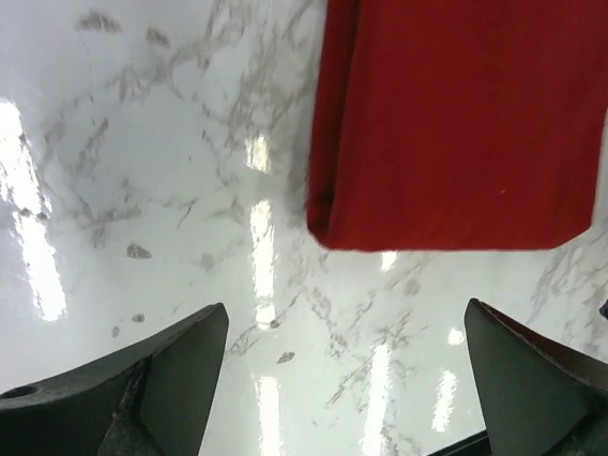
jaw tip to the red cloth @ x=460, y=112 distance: 13.6 centimeters
